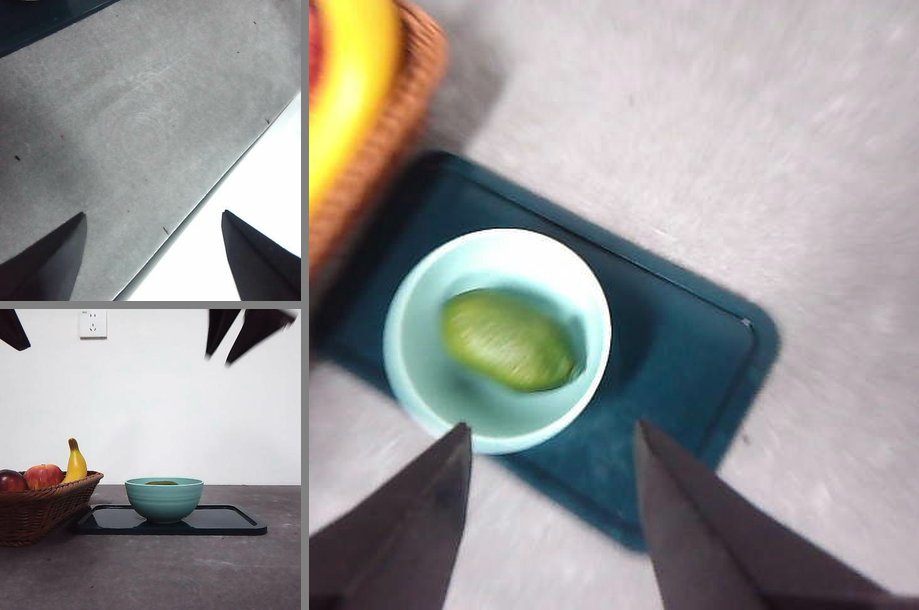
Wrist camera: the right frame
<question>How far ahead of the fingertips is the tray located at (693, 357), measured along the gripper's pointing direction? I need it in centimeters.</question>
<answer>20.9 centimeters</answer>
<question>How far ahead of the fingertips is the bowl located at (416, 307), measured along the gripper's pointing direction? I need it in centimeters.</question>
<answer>20.1 centimeters</answer>
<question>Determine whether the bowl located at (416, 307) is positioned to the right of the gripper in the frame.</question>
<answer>no</answer>
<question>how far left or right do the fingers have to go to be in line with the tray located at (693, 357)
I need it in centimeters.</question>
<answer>right by 8.7 centimeters</answer>
